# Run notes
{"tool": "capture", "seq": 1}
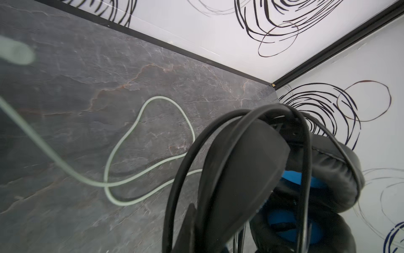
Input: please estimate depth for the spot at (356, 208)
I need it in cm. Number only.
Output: 45.7
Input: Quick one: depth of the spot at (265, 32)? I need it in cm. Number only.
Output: 40.6
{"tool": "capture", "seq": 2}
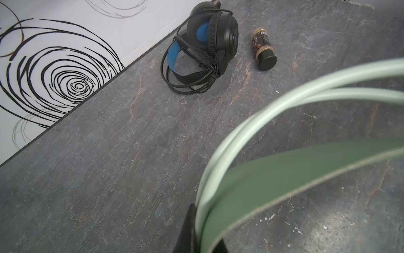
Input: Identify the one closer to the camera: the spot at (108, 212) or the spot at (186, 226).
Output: spot at (186, 226)
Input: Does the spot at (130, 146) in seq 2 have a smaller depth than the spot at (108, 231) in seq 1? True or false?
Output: false
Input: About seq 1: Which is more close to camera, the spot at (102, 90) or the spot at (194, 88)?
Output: spot at (102, 90)
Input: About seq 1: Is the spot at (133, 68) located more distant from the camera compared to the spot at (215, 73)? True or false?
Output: false
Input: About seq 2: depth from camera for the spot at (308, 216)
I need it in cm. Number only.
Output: 23.4
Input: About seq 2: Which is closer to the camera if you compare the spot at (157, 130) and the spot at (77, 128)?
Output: spot at (157, 130)
